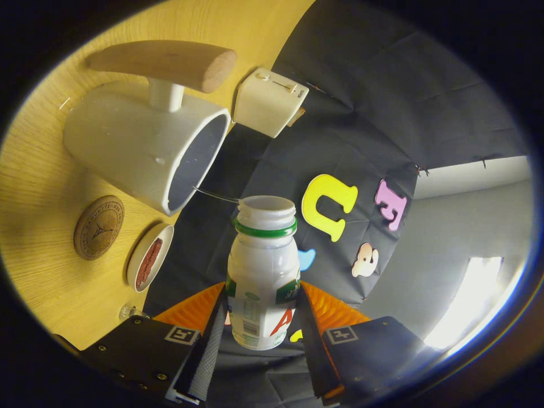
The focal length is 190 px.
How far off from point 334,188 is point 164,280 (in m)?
0.996

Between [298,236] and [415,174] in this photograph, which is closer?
[298,236]

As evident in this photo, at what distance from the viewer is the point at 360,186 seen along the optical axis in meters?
1.040

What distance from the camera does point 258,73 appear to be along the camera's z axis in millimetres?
385

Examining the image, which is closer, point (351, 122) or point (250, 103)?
point (250, 103)

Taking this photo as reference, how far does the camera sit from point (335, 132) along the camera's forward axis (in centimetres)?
99.8

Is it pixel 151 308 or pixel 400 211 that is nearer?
pixel 151 308

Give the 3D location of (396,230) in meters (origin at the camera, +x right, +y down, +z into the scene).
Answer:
(0.940, 0.220, 1.163)

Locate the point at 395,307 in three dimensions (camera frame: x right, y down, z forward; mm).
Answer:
(1198, 1107, 1204)

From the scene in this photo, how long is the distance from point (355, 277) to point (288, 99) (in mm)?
1128

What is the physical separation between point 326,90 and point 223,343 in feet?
5.980

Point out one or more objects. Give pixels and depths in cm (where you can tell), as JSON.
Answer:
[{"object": "printed label", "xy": [251, 311], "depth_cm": 10.7}, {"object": "large white cylindrical cup", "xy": [141, 144], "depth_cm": 7.3}, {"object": "stamped emblem", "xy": [99, 227]}, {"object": "pale wooden tabletop", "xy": [43, 192]}, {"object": "rounded light-wood handle", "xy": [164, 63]}]

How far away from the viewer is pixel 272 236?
0.102 m

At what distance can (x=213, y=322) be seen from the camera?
0.267 ft

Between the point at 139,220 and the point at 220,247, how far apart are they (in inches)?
19.59

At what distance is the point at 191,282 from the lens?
2.308 feet

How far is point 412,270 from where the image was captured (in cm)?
134.0

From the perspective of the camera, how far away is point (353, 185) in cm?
101.8
